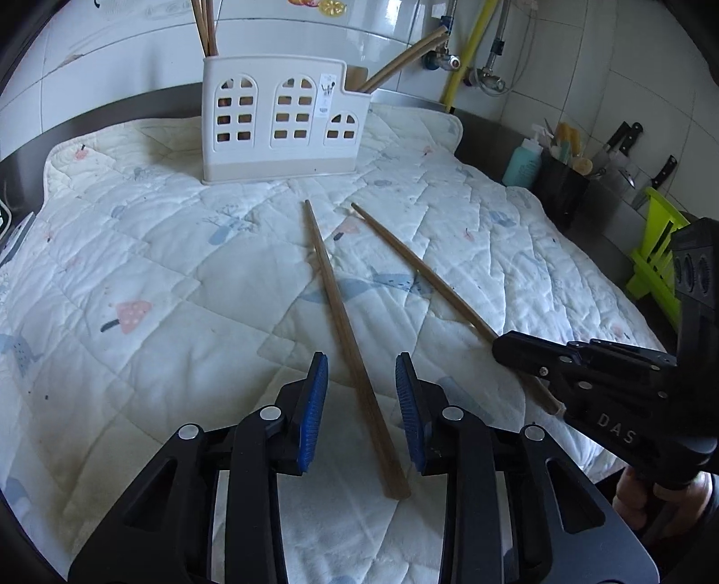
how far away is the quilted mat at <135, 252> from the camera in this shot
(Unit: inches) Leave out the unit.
6.2
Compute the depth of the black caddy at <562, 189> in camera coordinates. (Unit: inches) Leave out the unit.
16.1
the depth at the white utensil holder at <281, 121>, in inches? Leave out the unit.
9.5
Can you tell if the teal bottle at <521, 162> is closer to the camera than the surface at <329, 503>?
No
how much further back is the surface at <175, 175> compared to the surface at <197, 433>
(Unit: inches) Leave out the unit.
7.7
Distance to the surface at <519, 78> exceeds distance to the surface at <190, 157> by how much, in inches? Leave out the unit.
5.6
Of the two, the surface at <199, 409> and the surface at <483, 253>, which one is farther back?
surface at <483, 253>
